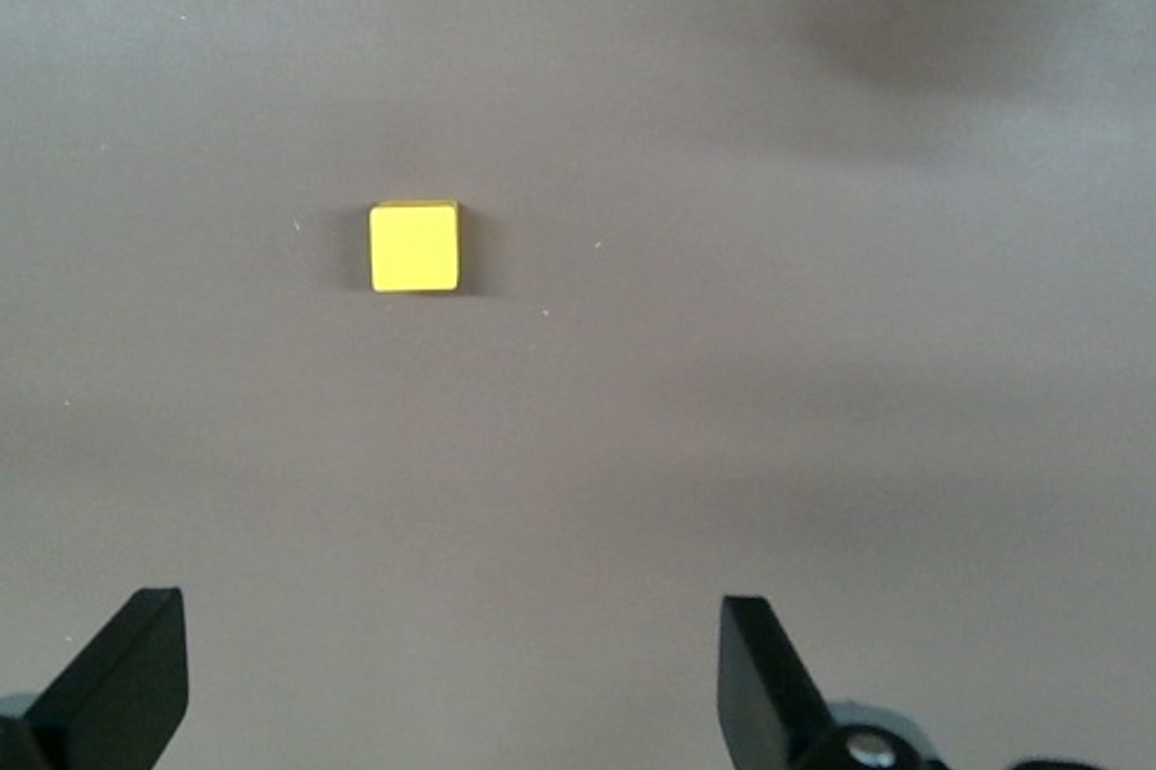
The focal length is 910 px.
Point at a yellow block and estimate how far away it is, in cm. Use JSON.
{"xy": [413, 234], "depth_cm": 53.3}
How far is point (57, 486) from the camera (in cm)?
60.9
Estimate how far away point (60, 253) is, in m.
0.582
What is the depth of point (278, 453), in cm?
60.7
